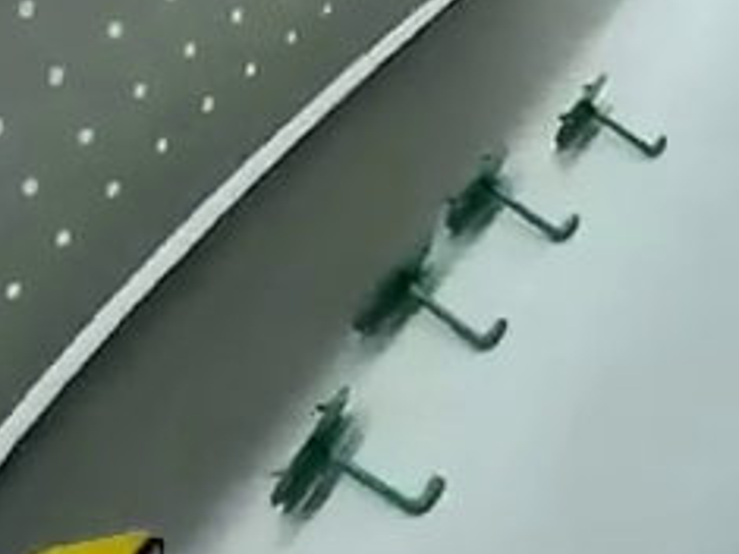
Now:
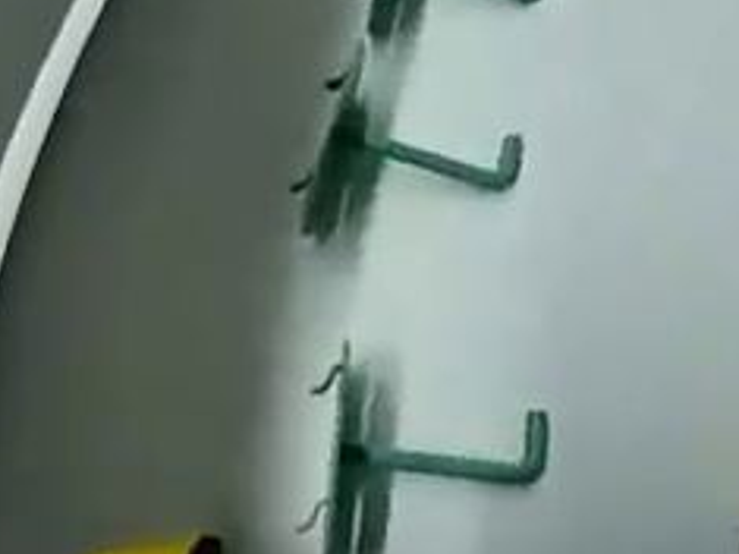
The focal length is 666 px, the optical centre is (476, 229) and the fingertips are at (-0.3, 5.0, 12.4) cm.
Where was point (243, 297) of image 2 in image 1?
[304, 349]
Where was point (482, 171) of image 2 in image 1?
[475, 333]
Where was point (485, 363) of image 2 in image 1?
[427, 442]
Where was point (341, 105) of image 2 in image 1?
[412, 261]
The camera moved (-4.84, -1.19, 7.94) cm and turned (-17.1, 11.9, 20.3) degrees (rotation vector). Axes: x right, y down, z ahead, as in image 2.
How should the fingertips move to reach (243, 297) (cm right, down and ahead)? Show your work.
In image 1: (304, 349)
Lens distortion: too large to triangulate
Depth by eye ≈ 14.0 cm
Right of the camera ≈ -5.1 cm
Down from the camera ≈ 1.5 cm
Offset = (right, down, depth) - fingertips = (-5.1, 1.5, 14.0) - (-0.3, 5.0, 12.4) = (-4.8, -3.5, 1.6) cm
Between the fingers? no
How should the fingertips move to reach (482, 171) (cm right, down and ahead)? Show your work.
In image 1: (475, 333)
Lens distortion: small
With the camera's turn undone = (475, 333) rotated by (17.1, -11.9, -20.3) degrees = (338, 155)
Shift in x = 338 - 482 = -144 px
Pixels from centre = 338 - 476 = -138 px
Depth = (focal length × move right - pixels from centre × move ahead) / shift = (666 × (-4.84) - (-138) × 7.94) / (-144) = (-3223.44 - (-1095.72)) / (-144) = -2127.72 / (-144) = 14.8 cm
Right of the camera = (x - centre x) × depth / focal length = (482 - 476) × 14.8 / 666 = 0.1 cm
Down from the camera = (y - centre y) × depth / focal length = (171 - 229) × 14.8 / 666 = -1.3 cm
Offset = (right, down, depth) - fingertips = (0.1, -1.3, 14.8) - (-0.3, 5.0, 12.4) = (0.4, -6.3, 2.4) cm
Between the fingers? no
